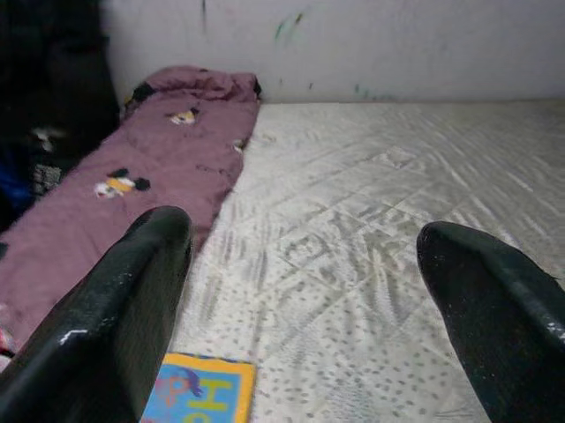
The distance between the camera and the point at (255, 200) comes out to 803 millimeters.
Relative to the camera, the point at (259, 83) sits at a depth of 1392 millimeters.
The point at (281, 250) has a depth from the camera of 655 millimeters.
